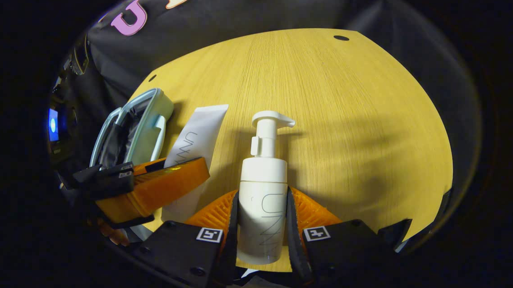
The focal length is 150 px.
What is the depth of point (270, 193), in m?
0.11
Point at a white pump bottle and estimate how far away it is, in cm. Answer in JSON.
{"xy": [263, 192], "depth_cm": 11.0}
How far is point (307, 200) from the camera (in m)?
0.11
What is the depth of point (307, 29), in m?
0.43
